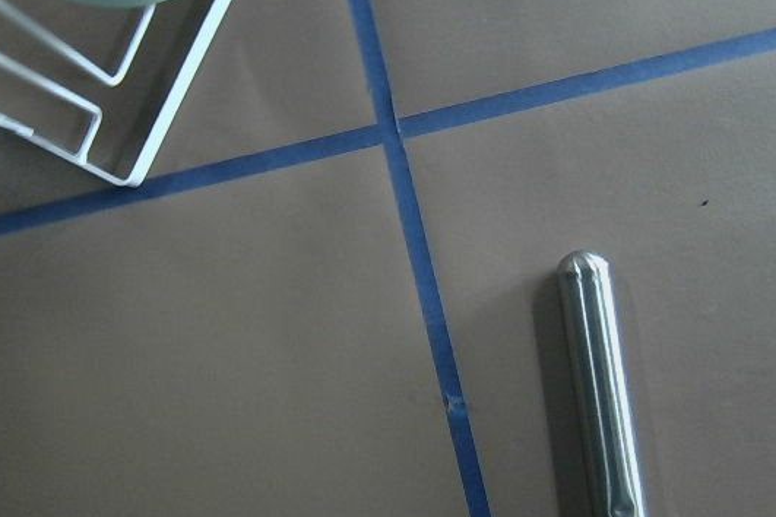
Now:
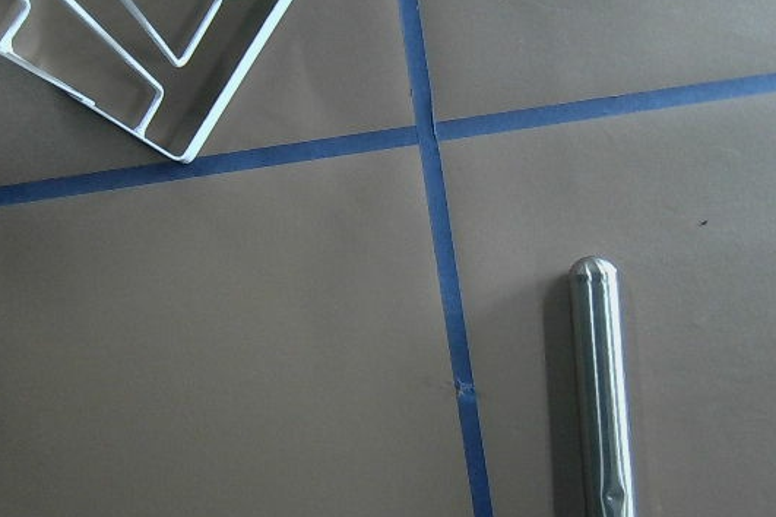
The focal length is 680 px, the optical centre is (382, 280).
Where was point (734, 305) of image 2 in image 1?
[744, 291]
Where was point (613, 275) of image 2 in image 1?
[604, 270]
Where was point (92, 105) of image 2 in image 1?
[29, 135]
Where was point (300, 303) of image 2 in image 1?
[269, 325]
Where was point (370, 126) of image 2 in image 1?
[327, 129]
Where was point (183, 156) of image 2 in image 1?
[128, 180]
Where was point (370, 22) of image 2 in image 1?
[318, 16]
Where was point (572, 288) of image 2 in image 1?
[561, 287]
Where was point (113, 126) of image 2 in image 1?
[51, 155]
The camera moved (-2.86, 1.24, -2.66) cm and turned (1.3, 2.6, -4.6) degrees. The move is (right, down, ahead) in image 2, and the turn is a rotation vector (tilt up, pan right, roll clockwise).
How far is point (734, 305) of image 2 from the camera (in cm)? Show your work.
In image 1: (744, 291)
Lens distortion: small
Without the rotation = (744, 291) rotated by (-1.3, -2.6, 4.6) degrees = (703, 333)
Disparity in x = 703 - 734 = -31 px
Pixels from centre = 703 - 382 = 321 px
Depth = (focal length * move right - pixels from centre * move ahead) / disparity = (680 * (-2.86) - 321 * (-2.66)) / (-31) = (-1944.8 - (-853.86)) / (-31) = -1090.94 / (-31) = 35.2 cm
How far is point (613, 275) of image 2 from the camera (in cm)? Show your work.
In image 1: (604, 270)
Lens distortion: small
Without the rotation = (604, 270) rotated by (-1.3, -2.6, 4.6) degrees = (570, 302)
Disparity in x = 570 - 613 = -43 px
Pixels from centre = 570 - 382 = 188 px
Depth = (focal length * move right - pixels from centre * move ahead) / disparity = (680 * (-2.86) - 188 * (-2.66)) / (-43) = (-1944.8 - (-500.08)) / (-43) = -1444.72 / (-43) = 33.6 cm
